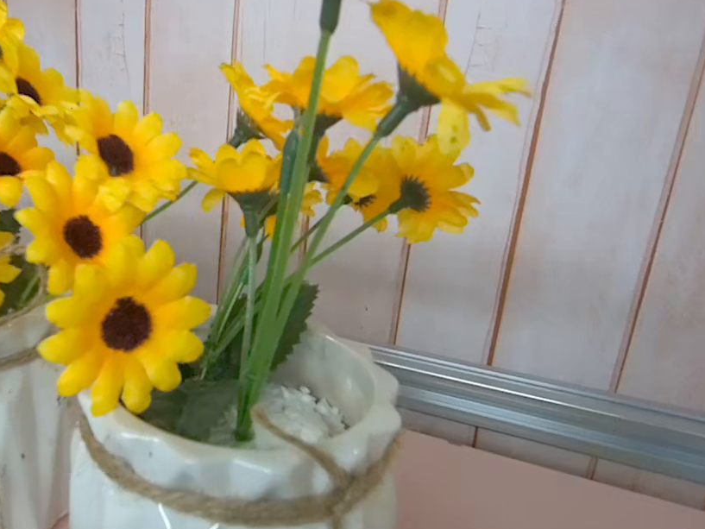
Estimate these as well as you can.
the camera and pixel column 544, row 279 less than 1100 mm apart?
Yes.
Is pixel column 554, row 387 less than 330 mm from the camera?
No.
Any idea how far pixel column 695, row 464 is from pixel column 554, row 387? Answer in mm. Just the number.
81
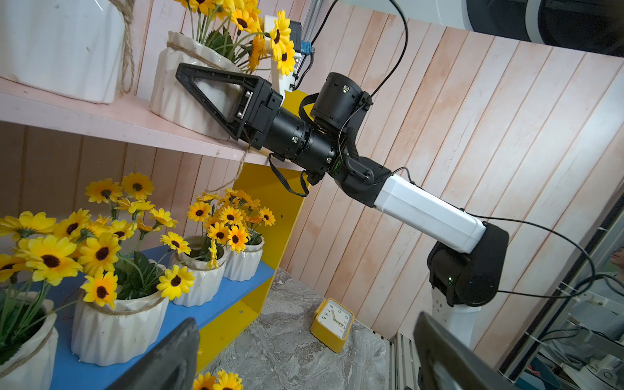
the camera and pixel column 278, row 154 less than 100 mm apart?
No.
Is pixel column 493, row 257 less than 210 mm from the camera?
No.
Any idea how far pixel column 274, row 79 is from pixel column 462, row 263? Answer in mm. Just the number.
388
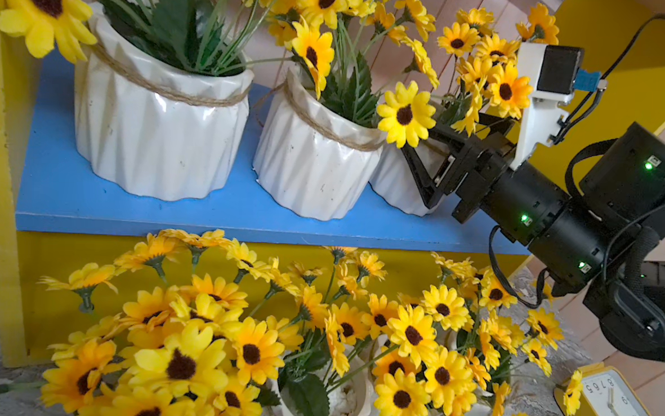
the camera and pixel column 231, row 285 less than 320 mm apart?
Yes.
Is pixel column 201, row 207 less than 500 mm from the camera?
Yes.
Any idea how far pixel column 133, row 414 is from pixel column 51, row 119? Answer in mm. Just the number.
189
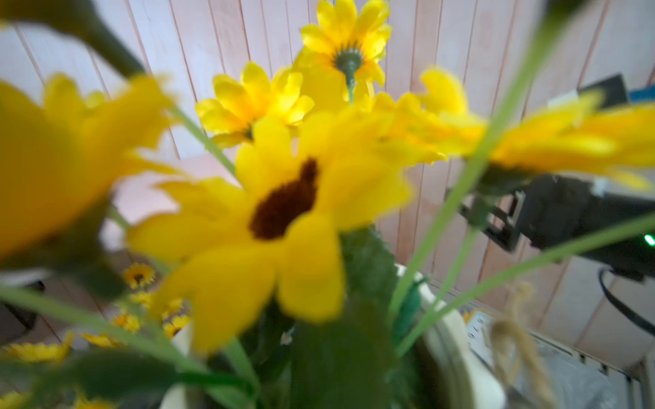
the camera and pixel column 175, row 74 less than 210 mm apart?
No.
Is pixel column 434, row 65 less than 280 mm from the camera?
No.
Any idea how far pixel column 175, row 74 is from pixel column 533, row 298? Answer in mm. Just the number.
895
